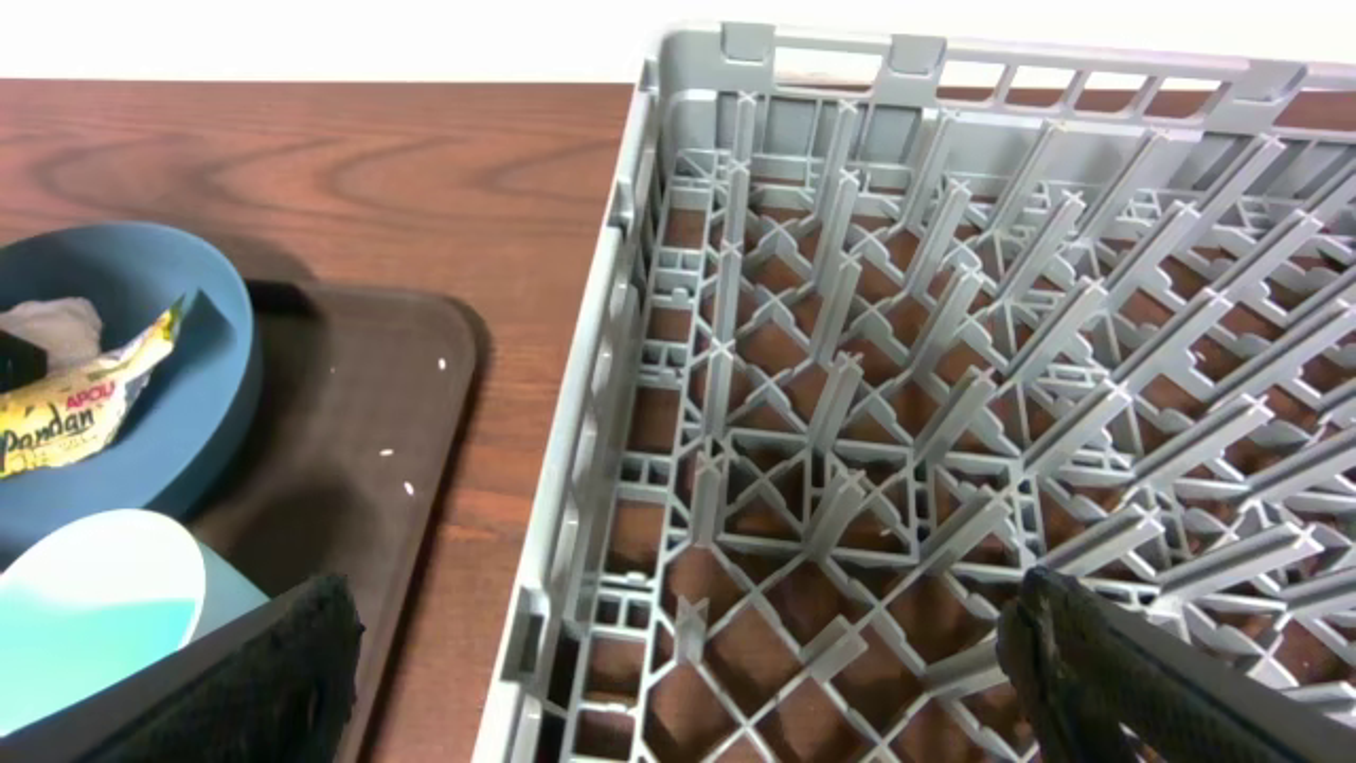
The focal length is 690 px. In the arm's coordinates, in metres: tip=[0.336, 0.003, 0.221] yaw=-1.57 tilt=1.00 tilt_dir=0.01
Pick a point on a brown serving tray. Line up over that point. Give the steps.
Brown serving tray: pixel (318, 507)
Where the gripper would land: (683, 758)
Gap right in the image ≈ -0.182 m
Gap up in the image ≈ 0.109 m
Image right, in the arm's axes = (cos(yaw), sin(yaw)) = (cos(-1.57), sin(-1.57)) = (0.001, -1.000)
Image up, in the arm's axes = (-sin(yaw), cos(yaw)) = (1.000, 0.001)
Move = gap right × image right + gap up × image up = -0.182 × (0.001, -1.000) + 0.109 × (1.000, 0.001) = (0.109, 0.182) m
New position = tip + move = (0.336, 0.003) + (0.109, 0.182) = (0.445, 0.185) m
Length of the move = √(0.109² + 0.182²) = 0.212 m
Lined up already (within 0.02 m)? 0.212 ≥ 0.02, so no
